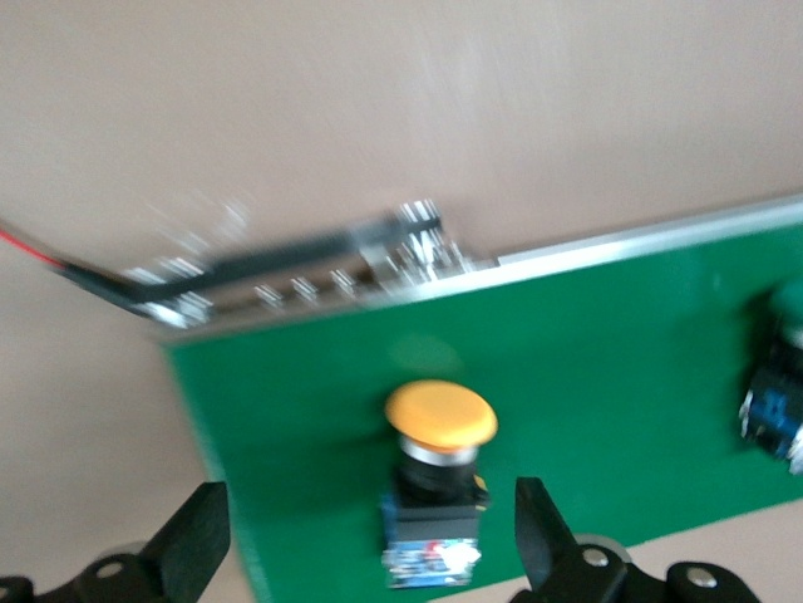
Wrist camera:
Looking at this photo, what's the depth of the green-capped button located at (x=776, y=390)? It's roughly 21.3cm from the lens.
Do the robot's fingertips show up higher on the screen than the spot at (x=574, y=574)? Yes.
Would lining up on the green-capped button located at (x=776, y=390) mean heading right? yes
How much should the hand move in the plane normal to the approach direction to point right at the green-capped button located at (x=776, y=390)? Go 17.4cm right and 2.1cm up.
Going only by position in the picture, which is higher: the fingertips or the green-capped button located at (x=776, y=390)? The green-capped button located at (x=776, y=390) is higher in the picture.
